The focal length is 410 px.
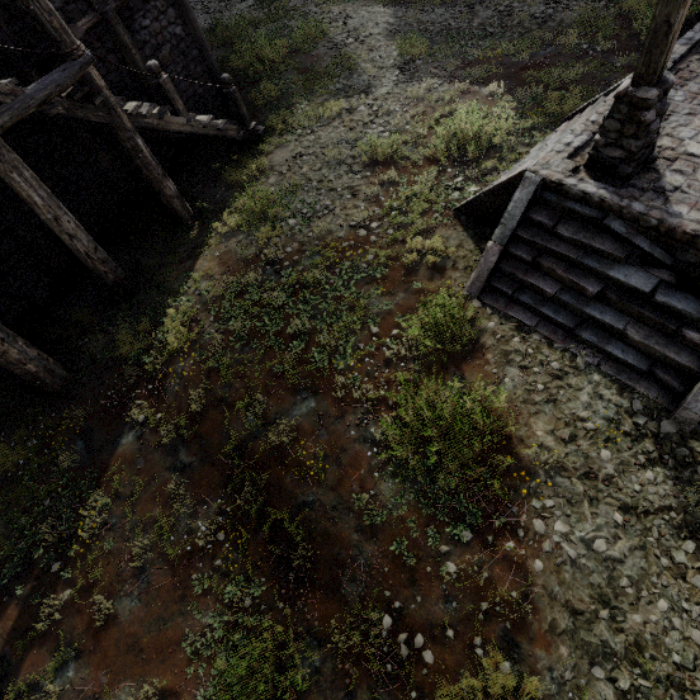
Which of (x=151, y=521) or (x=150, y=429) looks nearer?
(x=151, y=521)

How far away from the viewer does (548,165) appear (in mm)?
6463

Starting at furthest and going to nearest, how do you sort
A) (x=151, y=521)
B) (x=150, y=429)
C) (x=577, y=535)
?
(x=150, y=429) > (x=151, y=521) > (x=577, y=535)

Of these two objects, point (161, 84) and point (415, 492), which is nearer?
point (415, 492)

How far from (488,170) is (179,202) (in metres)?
7.42

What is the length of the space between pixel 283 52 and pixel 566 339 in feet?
44.2

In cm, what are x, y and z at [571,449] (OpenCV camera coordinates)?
(314, 140, 566)

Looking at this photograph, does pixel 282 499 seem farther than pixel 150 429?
No

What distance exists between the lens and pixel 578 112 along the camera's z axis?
882cm

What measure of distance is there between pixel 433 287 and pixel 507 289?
1.39 m

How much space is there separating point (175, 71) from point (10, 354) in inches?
353

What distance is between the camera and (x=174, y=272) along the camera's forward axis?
965 cm

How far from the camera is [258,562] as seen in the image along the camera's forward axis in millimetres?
6411

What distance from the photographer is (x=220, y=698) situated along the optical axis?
5555mm

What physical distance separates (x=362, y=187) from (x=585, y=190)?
5.30m

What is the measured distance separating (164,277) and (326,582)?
290 inches

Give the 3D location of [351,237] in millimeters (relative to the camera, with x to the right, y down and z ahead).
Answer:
(57, -2481, 8840)

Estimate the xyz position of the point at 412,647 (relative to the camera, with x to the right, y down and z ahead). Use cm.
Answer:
(78, 363, 506)

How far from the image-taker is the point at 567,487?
5431 millimetres

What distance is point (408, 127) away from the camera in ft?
35.2

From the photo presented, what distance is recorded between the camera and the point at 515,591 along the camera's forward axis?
196 inches

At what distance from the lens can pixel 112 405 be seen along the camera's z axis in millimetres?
8274

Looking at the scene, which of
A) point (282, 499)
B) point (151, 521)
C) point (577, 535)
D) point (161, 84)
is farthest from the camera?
point (161, 84)
